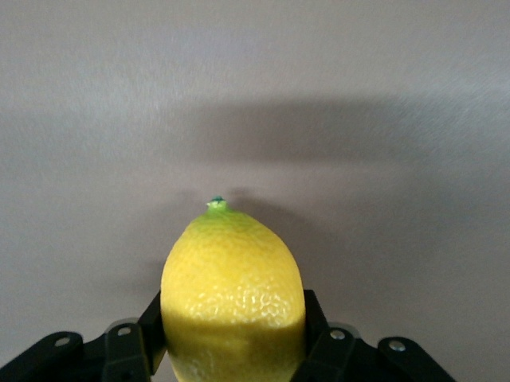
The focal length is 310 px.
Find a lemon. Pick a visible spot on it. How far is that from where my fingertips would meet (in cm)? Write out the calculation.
Where the fingertips would meet: pixel (238, 311), depth ≈ 16.4 cm
Lemon: pixel (233, 300), depth ≈ 11.1 cm
Ahead = object depth - fingertip depth = 11.1 - 16.4 = -5.3 cm
Right of the fingertips ≈ 0.2 cm
Down from the fingertips ≈ -2.4 cm
Distance = √(ahead² + right² + down²) = √((-5.3)² + 0.2² + (-2.4)²) = 5.8 cm
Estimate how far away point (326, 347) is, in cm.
10.5
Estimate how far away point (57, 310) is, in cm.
17.8
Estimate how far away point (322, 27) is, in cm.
14.5
